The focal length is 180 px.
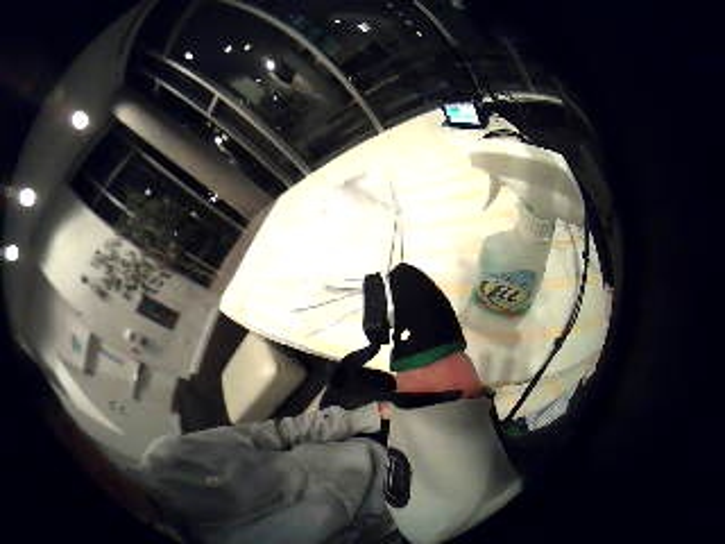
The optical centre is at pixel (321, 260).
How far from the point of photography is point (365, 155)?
65.0 centimetres

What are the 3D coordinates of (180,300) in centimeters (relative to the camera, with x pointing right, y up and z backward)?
(-207.4, -59.1, -208.1)

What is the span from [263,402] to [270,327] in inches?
28.09

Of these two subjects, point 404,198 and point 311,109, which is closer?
point 404,198

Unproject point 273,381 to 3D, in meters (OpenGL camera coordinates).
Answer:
(-0.253, -0.635, -0.774)

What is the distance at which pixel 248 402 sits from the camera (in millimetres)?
738

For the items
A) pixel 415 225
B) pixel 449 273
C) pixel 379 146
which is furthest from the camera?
pixel 379 146

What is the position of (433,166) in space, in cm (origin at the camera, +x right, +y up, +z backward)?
(27.6, 23.1, -35.2)

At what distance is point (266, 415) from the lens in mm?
808

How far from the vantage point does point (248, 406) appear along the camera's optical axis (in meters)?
0.729

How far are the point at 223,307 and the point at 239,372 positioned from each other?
0.486 meters

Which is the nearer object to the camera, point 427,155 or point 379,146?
point 427,155

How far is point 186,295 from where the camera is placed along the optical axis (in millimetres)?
2163

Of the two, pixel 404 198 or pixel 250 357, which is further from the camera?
pixel 250 357

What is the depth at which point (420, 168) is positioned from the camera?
38.4 centimetres

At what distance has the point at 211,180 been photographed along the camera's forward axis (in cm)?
225.6

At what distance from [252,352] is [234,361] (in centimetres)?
23.4

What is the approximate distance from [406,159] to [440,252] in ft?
1.151

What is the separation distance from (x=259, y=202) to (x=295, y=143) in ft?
3.621

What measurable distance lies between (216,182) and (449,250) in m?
2.988

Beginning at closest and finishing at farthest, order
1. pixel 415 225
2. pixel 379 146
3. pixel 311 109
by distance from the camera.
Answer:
pixel 415 225 < pixel 379 146 < pixel 311 109

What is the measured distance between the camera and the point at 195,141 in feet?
6.500

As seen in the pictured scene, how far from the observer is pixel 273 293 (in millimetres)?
537
